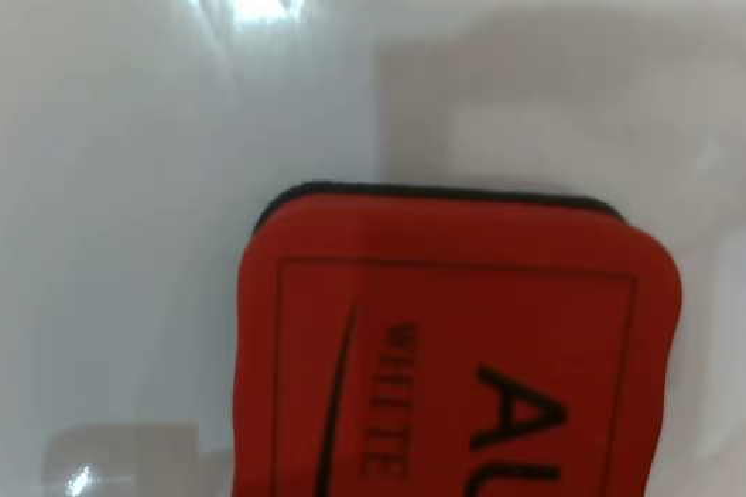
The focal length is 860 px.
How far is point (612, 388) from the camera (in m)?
0.107
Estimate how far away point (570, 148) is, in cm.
11.7
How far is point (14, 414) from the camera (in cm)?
13.0
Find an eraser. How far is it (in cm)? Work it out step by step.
Location: (448, 425)
Edge pixels: (233, 427), (655, 448)
Size in pixels = √((655 − 233)² + (448 − 427)²) = 423 px
Actual size ≈ 5.4 cm
Depth = focal length × actual size ÷ size in pixels = 860 × 5.4 ÷ 423 = 11.0 cm
